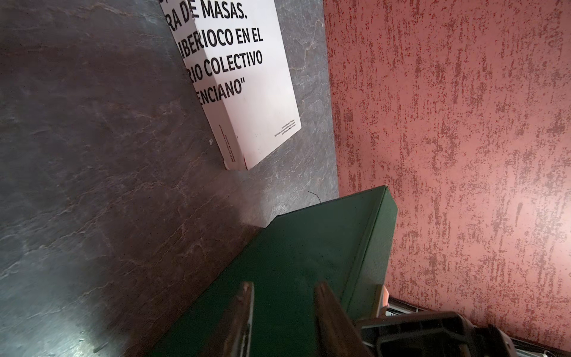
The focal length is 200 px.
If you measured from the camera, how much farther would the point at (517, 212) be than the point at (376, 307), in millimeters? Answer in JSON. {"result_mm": 384}
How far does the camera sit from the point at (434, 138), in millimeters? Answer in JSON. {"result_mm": 552}
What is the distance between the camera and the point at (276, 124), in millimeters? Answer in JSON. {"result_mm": 312}
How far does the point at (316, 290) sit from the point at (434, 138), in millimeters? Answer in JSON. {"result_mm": 631}
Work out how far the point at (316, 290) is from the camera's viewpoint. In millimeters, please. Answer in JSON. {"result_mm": 89}
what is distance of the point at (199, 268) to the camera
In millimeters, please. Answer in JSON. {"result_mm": 257}
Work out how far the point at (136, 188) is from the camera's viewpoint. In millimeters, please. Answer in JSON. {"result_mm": 198}
